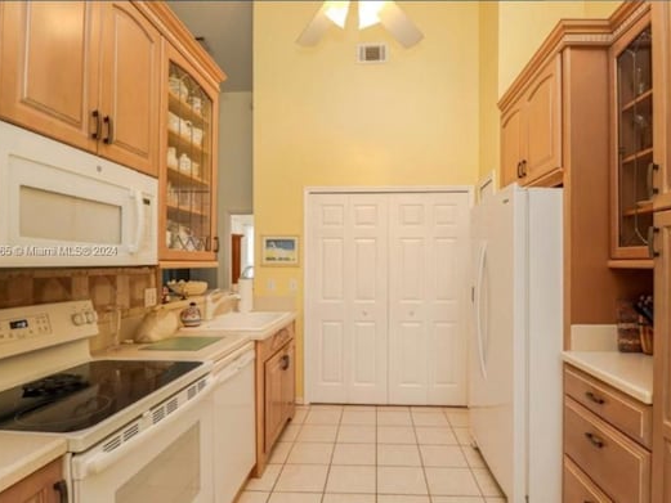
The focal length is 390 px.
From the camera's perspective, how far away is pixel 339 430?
313 centimetres

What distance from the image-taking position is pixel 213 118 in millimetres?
2552

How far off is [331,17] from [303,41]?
37 cm

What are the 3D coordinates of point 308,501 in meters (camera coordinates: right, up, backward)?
(-0.15, -1.41, -2.21)

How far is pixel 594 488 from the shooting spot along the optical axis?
1519mm

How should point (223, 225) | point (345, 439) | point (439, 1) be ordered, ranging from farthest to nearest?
point (223, 225), point (439, 1), point (345, 439)

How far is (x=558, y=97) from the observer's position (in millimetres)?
1894

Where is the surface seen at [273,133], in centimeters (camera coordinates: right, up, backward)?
(-59, 114, -381)

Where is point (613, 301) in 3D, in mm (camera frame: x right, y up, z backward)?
(1377, -249, -1820)

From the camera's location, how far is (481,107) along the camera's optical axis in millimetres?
3494

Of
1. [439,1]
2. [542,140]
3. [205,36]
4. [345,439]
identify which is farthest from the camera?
[205,36]

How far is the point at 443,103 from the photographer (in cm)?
360

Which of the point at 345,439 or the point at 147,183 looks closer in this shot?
the point at 147,183

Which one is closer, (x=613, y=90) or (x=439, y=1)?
(x=613, y=90)

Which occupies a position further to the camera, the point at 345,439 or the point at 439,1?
the point at 439,1

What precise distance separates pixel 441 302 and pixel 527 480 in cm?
183

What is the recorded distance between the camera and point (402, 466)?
2.54 m

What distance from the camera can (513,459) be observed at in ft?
6.17

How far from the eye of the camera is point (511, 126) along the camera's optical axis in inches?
101

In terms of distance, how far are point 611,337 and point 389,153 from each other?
246 cm

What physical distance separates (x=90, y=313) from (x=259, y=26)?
3144mm

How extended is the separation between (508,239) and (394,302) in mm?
1805

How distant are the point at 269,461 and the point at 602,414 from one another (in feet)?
6.76
